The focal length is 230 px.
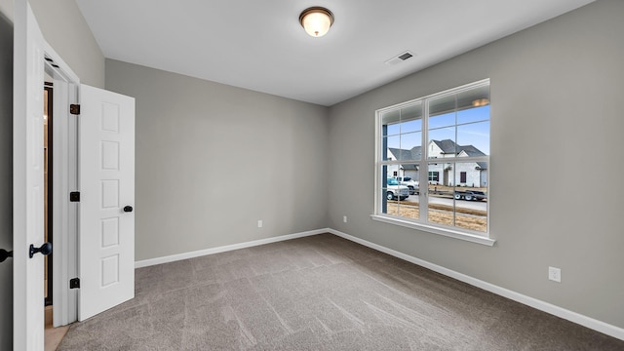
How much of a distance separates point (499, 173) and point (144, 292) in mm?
4057

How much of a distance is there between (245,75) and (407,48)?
2240 mm

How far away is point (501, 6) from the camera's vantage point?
2014mm

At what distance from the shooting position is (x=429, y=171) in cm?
332

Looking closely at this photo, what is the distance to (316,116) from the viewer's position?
194 inches

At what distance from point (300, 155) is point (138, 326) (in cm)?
346

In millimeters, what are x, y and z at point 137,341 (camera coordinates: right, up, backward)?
(-1358, -1297, -1818)

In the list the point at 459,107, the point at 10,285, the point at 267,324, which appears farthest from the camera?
the point at 459,107

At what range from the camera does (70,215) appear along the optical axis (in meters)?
2.02

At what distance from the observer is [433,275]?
2.97 m

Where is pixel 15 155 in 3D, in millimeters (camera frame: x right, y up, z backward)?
(-1241, 84, -974)

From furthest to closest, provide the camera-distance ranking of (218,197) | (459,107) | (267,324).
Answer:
1. (218,197)
2. (459,107)
3. (267,324)

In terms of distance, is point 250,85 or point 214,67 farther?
point 250,85

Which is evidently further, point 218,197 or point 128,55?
point 218,197

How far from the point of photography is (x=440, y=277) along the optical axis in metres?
2.91

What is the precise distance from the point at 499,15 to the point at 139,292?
14.8 ft

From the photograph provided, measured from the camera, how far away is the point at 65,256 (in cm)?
201

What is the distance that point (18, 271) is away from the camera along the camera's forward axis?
3.18 feet

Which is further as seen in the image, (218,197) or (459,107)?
(218,197)

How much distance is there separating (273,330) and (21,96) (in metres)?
2.12

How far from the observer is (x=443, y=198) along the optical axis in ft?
10.3

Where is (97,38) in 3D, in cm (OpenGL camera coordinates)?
(-234, 150, -255)

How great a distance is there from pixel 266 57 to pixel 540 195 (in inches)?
131
